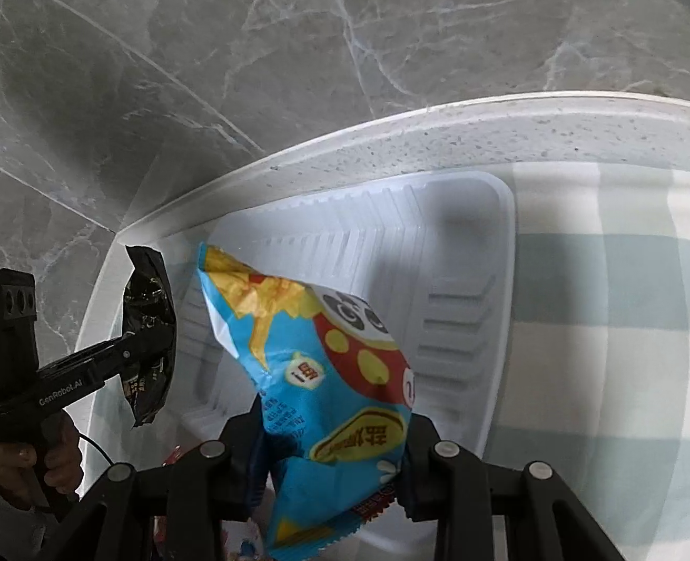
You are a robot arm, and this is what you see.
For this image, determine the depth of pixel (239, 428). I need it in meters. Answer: roughly 0.083 meters
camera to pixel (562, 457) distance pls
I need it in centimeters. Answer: roughly 10.8 centimeters
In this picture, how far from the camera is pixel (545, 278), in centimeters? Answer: roughly 14.7 centimeters
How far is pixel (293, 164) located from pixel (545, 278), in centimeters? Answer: roughly 18.5 centimeters
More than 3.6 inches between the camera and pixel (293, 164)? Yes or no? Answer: yes
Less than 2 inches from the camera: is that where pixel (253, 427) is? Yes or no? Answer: no
